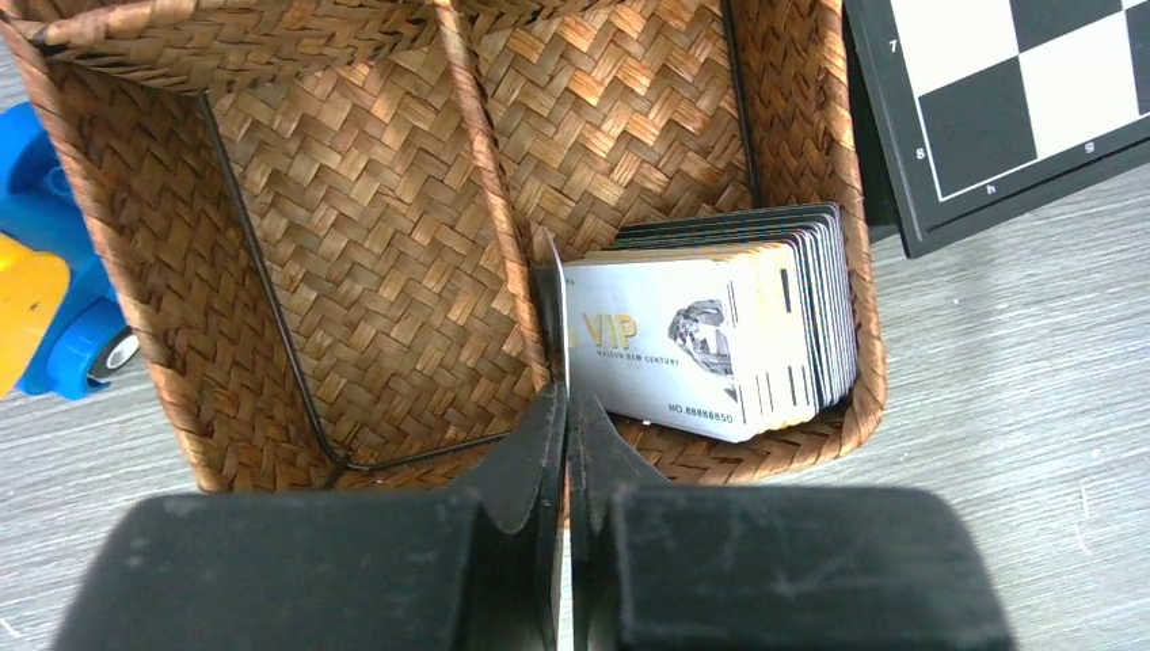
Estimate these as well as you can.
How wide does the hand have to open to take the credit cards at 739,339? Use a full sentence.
The estimated width of the credit cards at 739,339 is 9.0 cm.
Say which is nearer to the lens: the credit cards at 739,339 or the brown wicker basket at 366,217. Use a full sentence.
Of the credit cards at 739,339 and the brown wicker basket at 366,217, the shallower in depth is the credit cards.
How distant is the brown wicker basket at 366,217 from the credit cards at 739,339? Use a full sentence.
The 3D distance between the credit cards at 739,339 and the brown wicker basket at 366,217 comes to 14.7 cm.
